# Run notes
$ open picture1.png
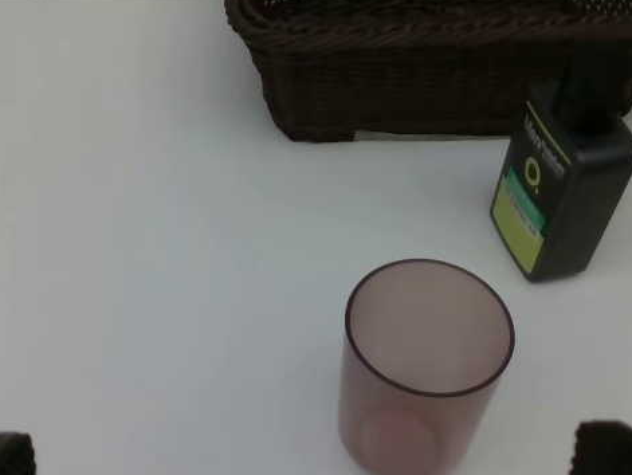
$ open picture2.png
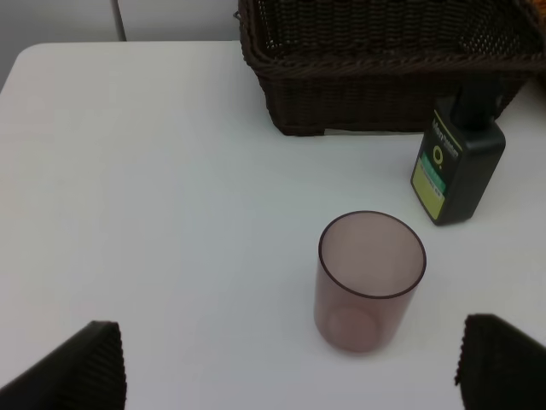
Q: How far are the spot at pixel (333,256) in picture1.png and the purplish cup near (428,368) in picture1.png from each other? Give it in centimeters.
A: About 10.3 centimetres.
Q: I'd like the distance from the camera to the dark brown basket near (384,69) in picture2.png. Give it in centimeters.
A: Roughly 45.5 centimetres from the viewpoint.
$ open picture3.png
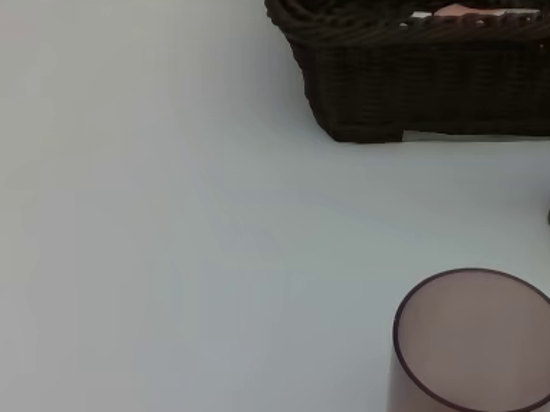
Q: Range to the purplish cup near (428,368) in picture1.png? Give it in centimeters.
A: Depth: 39.7 centimetres.
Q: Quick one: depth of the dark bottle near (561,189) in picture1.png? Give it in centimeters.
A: Its depth is about 41.3 centimetres.
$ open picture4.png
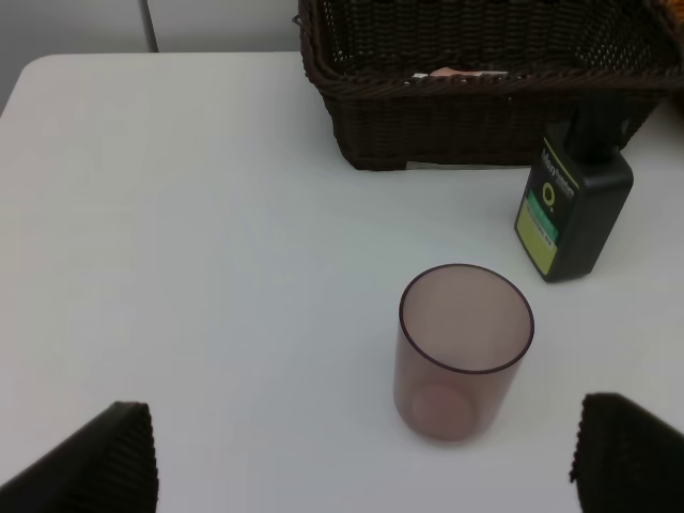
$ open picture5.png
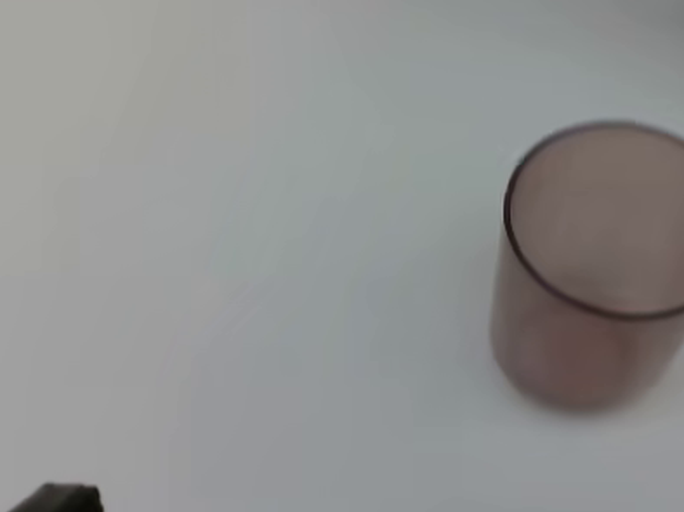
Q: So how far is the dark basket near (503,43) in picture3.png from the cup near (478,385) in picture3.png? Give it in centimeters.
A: About 18.8 centimetres apart.
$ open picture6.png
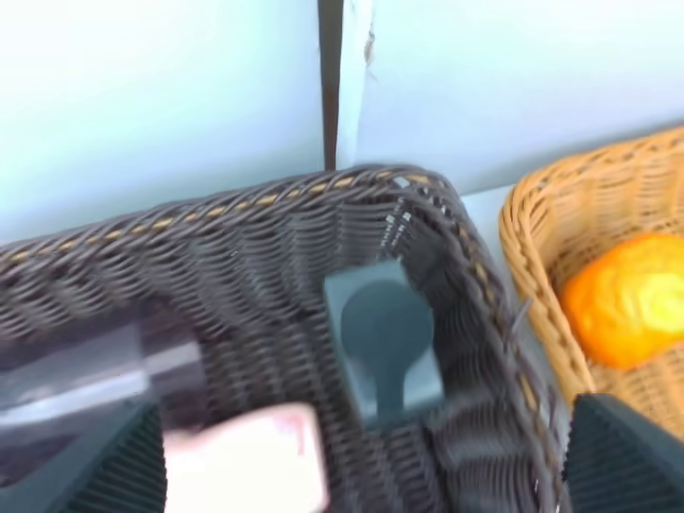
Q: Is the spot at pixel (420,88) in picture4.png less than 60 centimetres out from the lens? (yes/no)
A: Yes.
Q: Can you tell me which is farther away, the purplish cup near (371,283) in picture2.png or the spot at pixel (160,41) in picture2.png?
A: That's the spot at pixel (160,41) in picture2.png.
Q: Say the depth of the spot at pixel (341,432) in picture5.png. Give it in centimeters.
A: Maybe 35.8 centimetres.
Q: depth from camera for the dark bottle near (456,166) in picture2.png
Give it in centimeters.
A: That's 40.5 centimetres.
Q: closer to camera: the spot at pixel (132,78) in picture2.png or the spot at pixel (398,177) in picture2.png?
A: The spot at pixel (398,177) in picture2.png is nearer the lens.
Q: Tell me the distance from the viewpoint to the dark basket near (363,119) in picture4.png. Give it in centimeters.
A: It's roughly 47.9 centimetres from the lens.
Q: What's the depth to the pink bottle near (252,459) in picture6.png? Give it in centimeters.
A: I'd say 29.3 centimetres.
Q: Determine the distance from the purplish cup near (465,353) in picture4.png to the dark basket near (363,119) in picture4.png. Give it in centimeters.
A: I get 19.0 centimetres.
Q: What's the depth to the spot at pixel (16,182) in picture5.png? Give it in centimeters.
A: Maybe 41.6 centimetres.
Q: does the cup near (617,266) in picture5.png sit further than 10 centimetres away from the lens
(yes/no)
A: Yes.
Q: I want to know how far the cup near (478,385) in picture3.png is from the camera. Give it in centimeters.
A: 38.7 centimetres, roughly.
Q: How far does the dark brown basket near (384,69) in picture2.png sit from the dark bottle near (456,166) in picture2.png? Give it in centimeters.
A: About 11.2 centimetres.
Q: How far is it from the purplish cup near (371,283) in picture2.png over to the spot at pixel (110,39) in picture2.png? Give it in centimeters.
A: roughly 47.3 centimetres
